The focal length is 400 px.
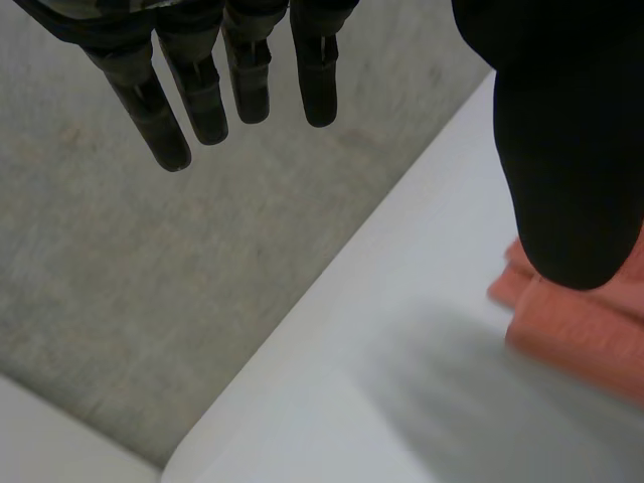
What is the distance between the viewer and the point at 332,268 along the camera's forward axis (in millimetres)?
623

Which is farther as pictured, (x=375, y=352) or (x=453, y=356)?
(x=375, y=352)

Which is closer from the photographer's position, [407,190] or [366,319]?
[366,319]

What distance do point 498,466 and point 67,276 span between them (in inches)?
23.11

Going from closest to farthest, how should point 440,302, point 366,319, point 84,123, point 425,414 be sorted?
point 425,414 → point 440,302 → point 366,319 → point 84,123

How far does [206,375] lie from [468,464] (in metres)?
0.501

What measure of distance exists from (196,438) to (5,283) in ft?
1.133

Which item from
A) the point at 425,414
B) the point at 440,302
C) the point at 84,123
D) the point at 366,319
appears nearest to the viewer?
the point at 425,414

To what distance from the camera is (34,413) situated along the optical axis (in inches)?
21.02

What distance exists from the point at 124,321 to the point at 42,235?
16.4cm

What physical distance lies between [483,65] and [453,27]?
0.085 metres

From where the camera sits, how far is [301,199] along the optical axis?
63.3cm

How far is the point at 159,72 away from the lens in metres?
0.564

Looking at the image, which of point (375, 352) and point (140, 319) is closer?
point (375, 352)

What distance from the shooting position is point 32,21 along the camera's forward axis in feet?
1.717

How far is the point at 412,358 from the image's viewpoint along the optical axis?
29.9cm

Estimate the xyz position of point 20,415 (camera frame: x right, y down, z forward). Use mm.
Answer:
(-400, 225, 518)

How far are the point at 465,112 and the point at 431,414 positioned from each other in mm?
529

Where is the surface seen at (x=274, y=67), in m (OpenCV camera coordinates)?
(-0.075, -0.271, 0.603)

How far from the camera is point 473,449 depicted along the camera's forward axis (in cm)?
21.0

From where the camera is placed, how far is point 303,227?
2.094ft

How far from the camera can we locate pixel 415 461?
0.232 meters

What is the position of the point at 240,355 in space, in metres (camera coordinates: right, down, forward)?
(-0.132, 0.178, 0.633)
